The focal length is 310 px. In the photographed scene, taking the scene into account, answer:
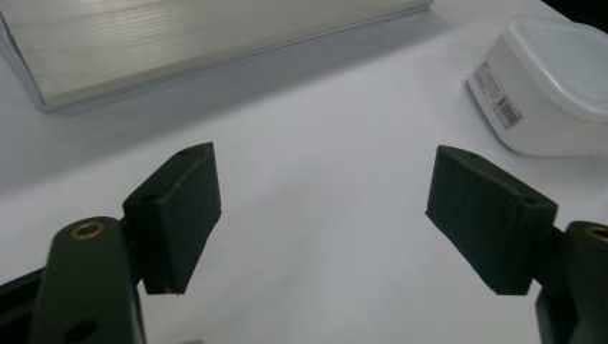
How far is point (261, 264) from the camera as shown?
17.1cm

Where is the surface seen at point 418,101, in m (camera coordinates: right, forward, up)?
(0.102, 0.278, 0.064)

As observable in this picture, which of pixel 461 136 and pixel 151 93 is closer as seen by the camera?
pixel 151 93

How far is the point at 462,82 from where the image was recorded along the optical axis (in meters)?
0.309

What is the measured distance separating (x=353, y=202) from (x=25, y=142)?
0.647 feet

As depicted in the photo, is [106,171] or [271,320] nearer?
[271,320]

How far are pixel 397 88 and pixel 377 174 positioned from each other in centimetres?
10.2

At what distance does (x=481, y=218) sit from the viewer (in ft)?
0.283

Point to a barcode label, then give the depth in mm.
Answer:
(506, 111), 262 mm

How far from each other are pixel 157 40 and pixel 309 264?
0.621 ft

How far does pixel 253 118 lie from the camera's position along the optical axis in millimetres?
224

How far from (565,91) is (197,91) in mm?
262

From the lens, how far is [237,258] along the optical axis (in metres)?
0.169

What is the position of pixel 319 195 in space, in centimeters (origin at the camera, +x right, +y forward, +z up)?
(1.0, 20.3, -1.5)

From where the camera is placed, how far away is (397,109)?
266 mm

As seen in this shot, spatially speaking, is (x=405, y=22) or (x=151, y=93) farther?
(x=405, y=22)

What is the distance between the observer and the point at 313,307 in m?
0.165

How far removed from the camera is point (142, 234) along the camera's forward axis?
7.3 centimetres
